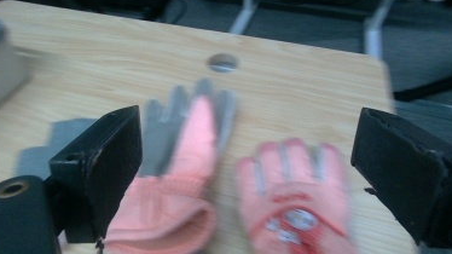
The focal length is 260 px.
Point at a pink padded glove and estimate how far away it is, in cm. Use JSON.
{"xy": [293, 207], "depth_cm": 22.3}
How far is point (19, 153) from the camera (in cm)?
31.9
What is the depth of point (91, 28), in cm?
50.3
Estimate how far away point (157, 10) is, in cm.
170.8
